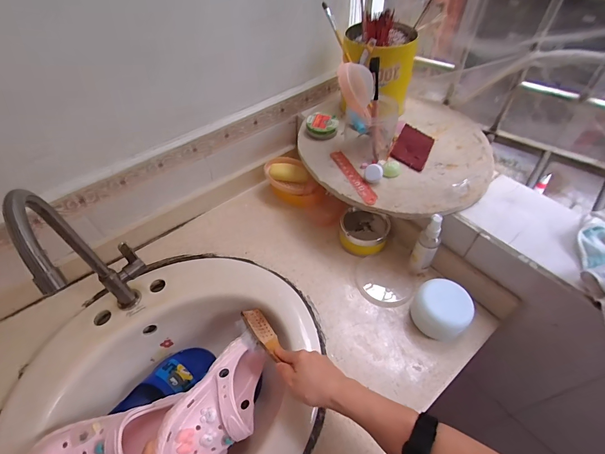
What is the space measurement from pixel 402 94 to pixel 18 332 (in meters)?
0.914

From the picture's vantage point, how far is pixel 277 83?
0.711 m

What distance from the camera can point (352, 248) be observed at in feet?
2.121

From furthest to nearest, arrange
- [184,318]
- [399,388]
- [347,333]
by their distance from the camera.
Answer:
[184,318] > [347,333] > [399,388]

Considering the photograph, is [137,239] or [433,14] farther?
[433,14]

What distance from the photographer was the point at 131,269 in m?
0.547

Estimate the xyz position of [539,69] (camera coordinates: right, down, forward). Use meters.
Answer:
(0.463, -0.306, 0.614)

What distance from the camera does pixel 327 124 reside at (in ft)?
2.221

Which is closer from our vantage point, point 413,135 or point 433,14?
point 413,135

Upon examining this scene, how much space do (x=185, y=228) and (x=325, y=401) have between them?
48.9 cm

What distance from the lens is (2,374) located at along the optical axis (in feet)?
1.901

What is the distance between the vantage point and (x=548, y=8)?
57.2cm

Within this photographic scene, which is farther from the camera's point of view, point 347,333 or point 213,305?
point 213,305

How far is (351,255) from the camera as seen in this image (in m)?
0.648

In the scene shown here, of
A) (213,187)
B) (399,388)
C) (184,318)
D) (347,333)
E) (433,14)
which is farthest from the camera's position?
(433,14)

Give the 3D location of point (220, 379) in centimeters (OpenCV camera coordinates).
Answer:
(-12.3, 22.7, 46.9)

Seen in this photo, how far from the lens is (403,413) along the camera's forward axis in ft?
1.163

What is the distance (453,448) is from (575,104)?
705mm

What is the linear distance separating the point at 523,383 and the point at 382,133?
574mm

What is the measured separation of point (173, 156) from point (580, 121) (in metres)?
0.880

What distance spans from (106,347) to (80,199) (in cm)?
26.4

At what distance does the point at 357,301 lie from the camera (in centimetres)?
58.2

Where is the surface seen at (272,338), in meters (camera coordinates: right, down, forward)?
(-0.050, 0.187, 0.528)
